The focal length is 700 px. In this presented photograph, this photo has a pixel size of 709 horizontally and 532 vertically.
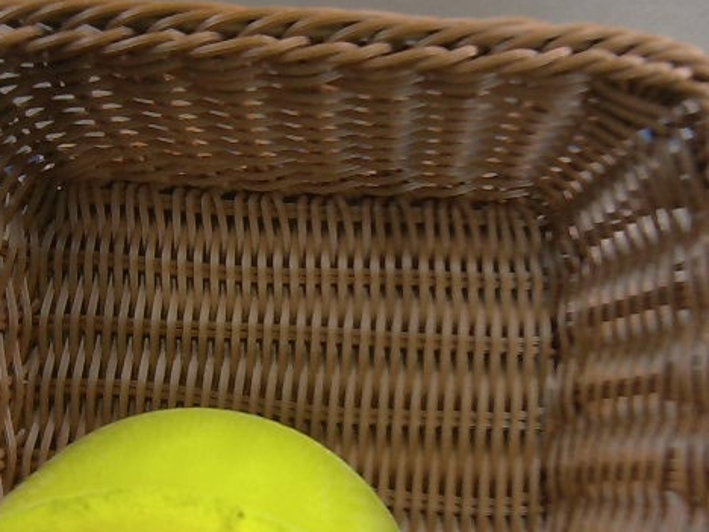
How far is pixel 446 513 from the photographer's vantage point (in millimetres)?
215

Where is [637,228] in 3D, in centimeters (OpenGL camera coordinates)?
(7.9, 1.1, -20.0)

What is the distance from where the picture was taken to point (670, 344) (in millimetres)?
183

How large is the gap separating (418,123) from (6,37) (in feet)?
0.373

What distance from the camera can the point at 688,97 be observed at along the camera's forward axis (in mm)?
179

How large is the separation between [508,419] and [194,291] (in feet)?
0.361

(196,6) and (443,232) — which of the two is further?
(443,232)

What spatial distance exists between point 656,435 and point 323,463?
0.309ft

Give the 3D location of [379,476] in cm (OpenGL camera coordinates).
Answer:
(0.8, -6.6, -21.9)

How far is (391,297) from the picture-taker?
23.1 cm

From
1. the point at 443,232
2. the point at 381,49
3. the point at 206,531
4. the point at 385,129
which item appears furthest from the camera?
the point at 443,232

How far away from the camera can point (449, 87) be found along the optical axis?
0.193 metres

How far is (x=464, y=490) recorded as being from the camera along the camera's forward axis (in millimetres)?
216

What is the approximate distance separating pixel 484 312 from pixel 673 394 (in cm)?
6.5

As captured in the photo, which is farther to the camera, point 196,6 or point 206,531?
point 196,6

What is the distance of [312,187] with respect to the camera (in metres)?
0.233

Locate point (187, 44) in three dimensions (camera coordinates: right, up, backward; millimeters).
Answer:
(-44, 58, -187)

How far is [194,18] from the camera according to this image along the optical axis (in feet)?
0.615

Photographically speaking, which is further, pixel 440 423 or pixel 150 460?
pixel 440 423

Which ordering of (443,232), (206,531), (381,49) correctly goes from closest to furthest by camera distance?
(206,531), (381,49), (443,232)

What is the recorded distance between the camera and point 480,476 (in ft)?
0.709

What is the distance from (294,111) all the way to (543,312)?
99 millimetres

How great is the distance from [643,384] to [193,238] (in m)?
0.146
